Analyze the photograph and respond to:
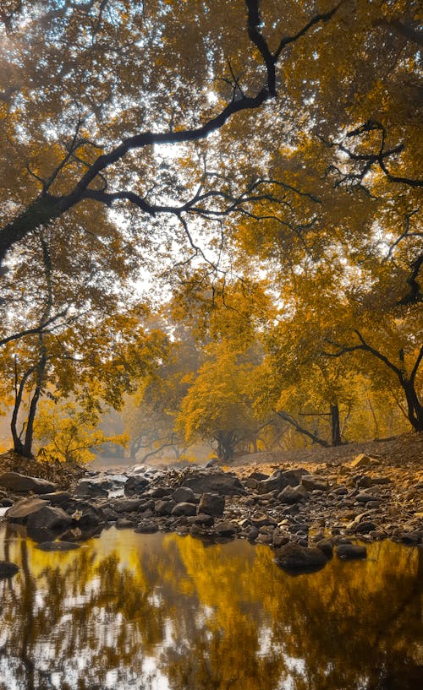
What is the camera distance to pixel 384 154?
1097 centimetres

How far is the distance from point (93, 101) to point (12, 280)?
241 inches

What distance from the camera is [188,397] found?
33.6 meters

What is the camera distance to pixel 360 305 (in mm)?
15305

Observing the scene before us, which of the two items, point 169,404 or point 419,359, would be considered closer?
point 419,359

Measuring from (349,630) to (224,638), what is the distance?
98cm

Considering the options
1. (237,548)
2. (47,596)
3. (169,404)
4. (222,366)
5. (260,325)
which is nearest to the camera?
(47,596)

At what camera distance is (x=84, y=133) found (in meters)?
13.1

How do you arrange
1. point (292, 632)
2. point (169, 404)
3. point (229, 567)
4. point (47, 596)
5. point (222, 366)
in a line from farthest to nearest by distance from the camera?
point (169, 404)
point (222, 366)
point (229, 567)
point (47, 596)
point (292, 632)

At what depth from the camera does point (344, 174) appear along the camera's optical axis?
13.0 m

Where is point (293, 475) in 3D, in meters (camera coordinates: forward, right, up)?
(12.99, 2.40, -3.79)

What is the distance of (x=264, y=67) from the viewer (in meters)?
10.8

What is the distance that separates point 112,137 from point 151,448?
58870mm

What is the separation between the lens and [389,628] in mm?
3477

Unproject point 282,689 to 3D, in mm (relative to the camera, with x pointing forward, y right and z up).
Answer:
(2645, 418, -2044)

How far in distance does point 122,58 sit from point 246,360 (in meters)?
28.6

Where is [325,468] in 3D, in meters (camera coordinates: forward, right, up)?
(16.44, 4.19, -4.55)

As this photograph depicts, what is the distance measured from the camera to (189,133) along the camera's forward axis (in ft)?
33.7

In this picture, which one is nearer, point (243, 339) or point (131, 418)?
point (243, 339)

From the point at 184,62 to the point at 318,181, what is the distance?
438 cm

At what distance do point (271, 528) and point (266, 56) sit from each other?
8764 millimetres

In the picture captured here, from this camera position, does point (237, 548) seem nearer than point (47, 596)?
No

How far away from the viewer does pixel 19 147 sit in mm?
12344
